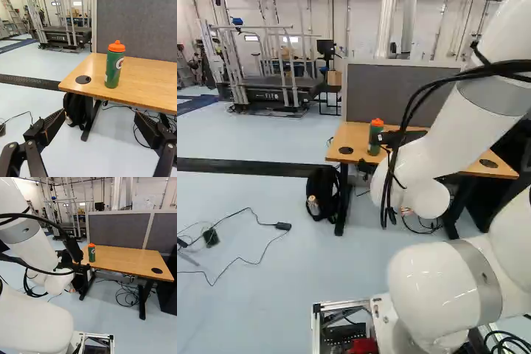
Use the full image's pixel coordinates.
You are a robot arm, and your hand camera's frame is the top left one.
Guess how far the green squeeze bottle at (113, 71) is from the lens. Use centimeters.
38.3 centimeters

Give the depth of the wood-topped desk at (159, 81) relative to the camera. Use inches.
18.1 inches

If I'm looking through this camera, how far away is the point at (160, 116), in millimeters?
984 millimeters

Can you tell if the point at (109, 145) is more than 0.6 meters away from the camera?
Yep

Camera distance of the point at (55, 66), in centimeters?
220.7 centimeters

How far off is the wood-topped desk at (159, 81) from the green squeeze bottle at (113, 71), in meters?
0.311 meters

